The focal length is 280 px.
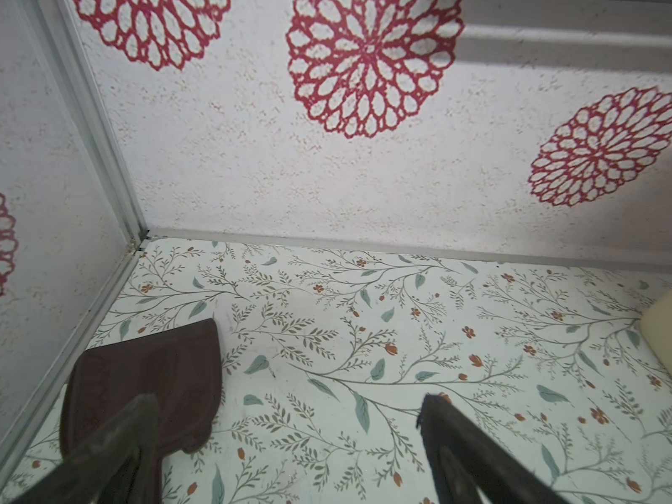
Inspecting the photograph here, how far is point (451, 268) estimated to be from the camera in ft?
1.69

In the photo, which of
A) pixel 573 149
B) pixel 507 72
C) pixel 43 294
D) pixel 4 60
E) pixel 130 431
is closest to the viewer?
pixel 130 431

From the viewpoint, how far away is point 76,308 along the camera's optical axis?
36.8 cm

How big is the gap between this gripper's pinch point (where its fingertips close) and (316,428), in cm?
24.8

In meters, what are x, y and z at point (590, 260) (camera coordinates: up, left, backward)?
(-0.014, -0.439, -0.581)

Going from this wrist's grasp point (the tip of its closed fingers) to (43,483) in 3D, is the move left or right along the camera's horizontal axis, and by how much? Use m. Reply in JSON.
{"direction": "left", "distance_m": 0.037}

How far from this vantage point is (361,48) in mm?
360

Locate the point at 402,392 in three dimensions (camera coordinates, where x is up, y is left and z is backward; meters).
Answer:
(-0.154, -0.074, -0.351)

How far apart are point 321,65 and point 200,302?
0.34 m

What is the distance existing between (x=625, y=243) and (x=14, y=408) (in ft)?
3.20

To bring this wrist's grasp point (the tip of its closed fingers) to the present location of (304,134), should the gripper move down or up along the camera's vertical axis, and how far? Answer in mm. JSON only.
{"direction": "up", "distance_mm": 215}

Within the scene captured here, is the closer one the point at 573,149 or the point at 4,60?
the point at 4,60

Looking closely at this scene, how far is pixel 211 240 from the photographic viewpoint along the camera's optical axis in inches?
18.76

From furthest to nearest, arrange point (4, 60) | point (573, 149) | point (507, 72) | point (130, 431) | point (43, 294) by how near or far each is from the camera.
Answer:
point (573, 149) > point (507, 72) > point (43, 294) > point (4, 60) > point (130, 431)

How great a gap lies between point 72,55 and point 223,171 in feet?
0.75

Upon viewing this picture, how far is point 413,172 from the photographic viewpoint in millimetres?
478

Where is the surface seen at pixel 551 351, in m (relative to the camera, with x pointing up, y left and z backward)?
(-0.123, -0.279, -0.429)

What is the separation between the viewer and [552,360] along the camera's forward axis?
1.375 feet

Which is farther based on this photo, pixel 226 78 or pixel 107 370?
pixel 226 78

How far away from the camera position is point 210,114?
0.39m

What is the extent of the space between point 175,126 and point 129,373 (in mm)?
324

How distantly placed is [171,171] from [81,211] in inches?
5.63

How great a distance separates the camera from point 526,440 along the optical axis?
0.34m

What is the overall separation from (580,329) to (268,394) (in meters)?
0.45

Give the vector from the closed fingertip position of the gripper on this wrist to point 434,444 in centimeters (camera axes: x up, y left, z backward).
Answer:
(0.0, -4.4, 0.8)

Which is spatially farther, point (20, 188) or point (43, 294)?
point (43, 294)

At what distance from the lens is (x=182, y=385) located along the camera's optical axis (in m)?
0.30
